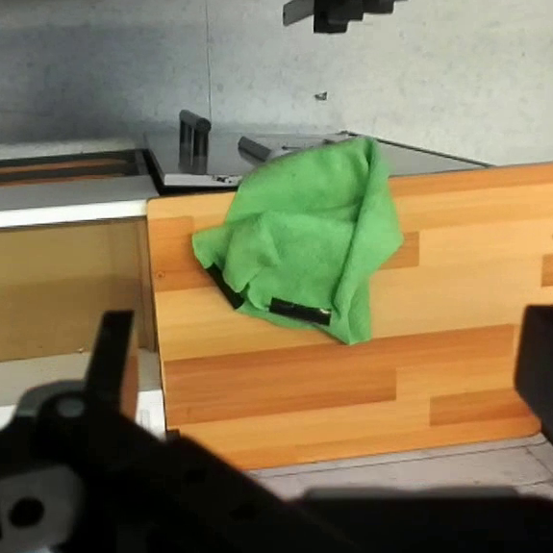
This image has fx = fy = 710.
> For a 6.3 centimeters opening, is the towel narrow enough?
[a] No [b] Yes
a
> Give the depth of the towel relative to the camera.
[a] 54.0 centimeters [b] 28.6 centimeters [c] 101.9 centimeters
a
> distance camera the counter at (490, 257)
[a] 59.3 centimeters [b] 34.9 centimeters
a
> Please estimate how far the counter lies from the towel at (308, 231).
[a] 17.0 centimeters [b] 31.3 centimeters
a
